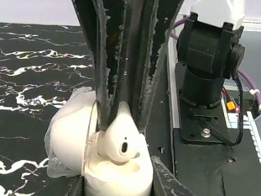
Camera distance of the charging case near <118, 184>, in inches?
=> 4.0in.
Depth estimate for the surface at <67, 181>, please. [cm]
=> 10.7cm.
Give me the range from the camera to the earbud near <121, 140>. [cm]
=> 10.8cm.
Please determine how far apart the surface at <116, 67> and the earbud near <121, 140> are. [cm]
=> 2.4cm.
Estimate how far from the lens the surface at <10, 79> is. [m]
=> 0.581m.
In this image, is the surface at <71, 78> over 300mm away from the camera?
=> Yes.
